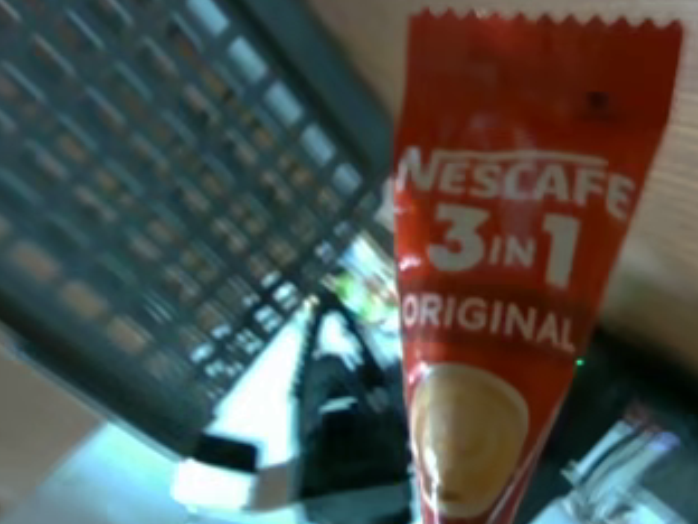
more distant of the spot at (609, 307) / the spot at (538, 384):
the spot at (609, 307)
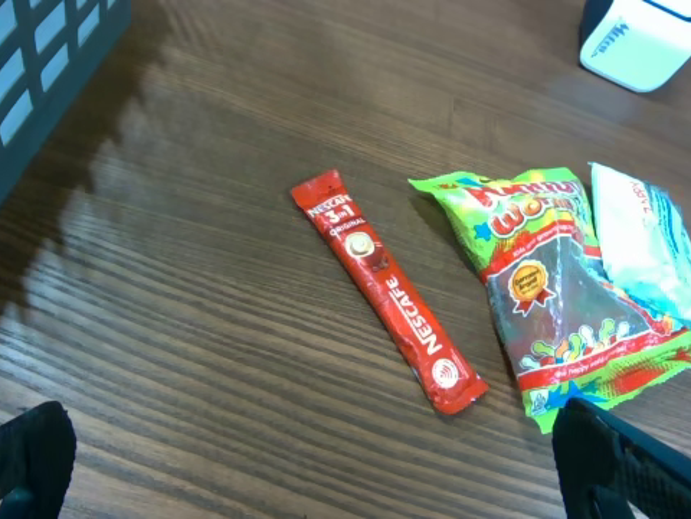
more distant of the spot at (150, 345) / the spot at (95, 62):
the spot at (95, 62)
